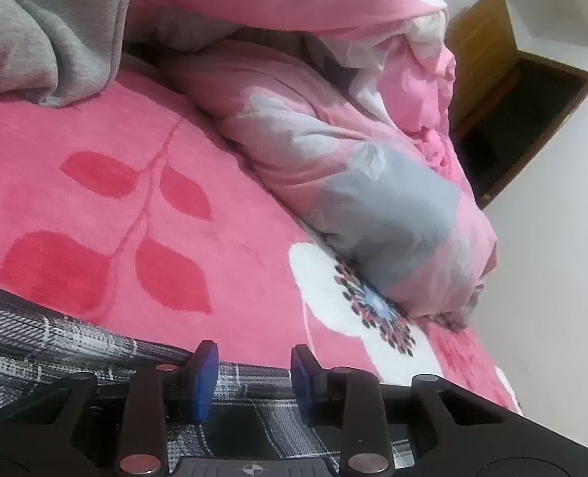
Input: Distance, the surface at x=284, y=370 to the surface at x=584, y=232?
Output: about 1.796 m
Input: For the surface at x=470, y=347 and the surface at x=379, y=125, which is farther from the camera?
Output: the surface at x=470, y=347
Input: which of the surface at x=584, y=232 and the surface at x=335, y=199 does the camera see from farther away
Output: the surface at x=584, y=232
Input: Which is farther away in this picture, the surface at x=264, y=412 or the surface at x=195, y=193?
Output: the surface at x=195, y=193
